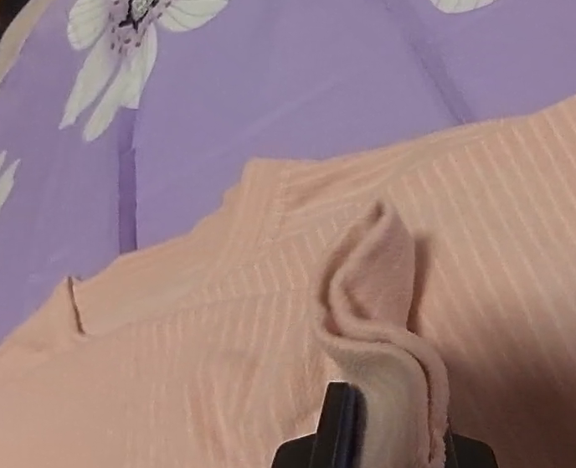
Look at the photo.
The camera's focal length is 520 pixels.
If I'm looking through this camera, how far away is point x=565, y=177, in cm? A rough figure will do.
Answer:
13 cm
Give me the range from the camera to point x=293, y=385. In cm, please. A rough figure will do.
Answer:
14 cm
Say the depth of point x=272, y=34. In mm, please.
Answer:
280 mm
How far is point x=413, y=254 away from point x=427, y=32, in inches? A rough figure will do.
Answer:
5 in
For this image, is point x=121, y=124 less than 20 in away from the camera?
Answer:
yes
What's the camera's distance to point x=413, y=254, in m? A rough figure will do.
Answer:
0.15 m
